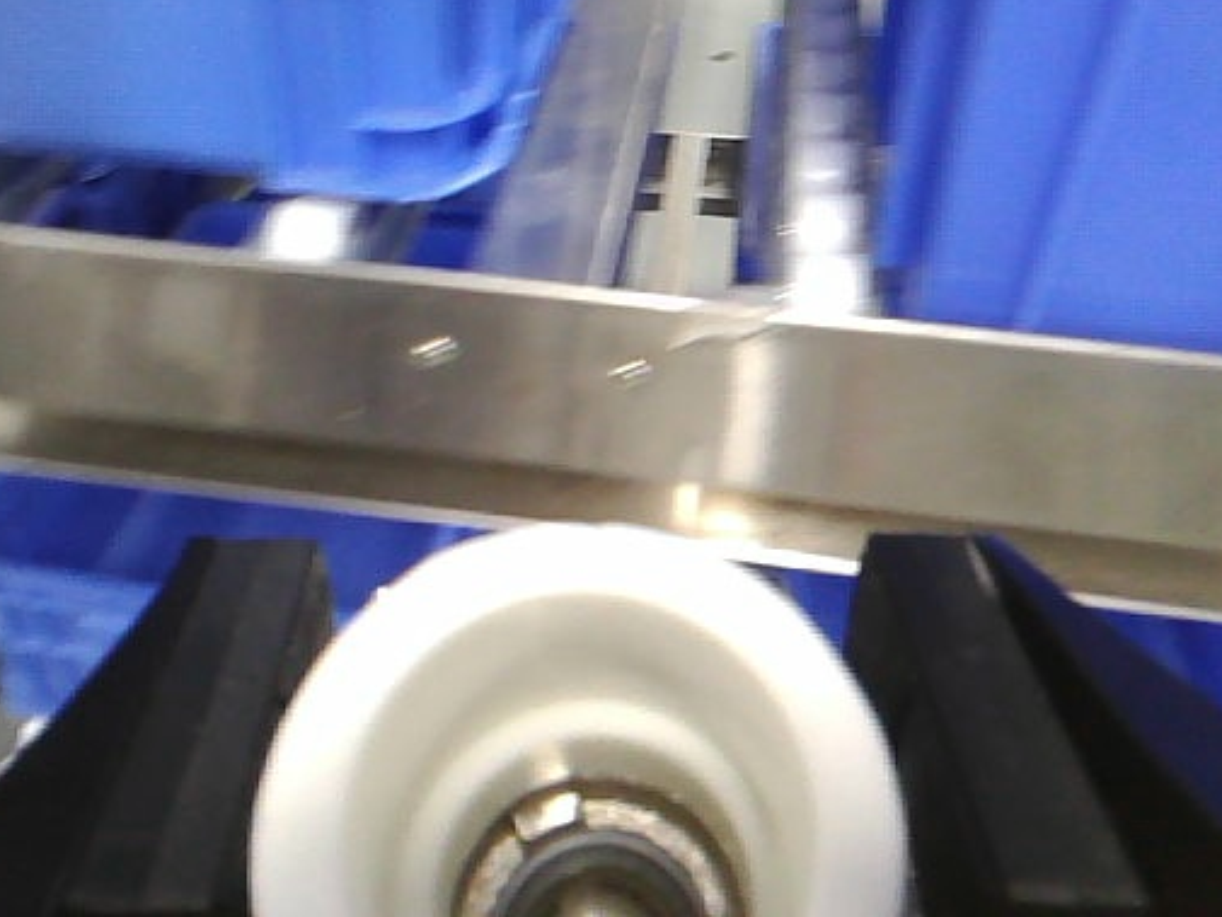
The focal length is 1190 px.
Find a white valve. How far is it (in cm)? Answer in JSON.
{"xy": [584, 727], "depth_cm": 9.9}
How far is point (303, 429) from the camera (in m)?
0.36
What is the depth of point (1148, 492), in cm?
33.2
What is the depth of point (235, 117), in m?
0.36
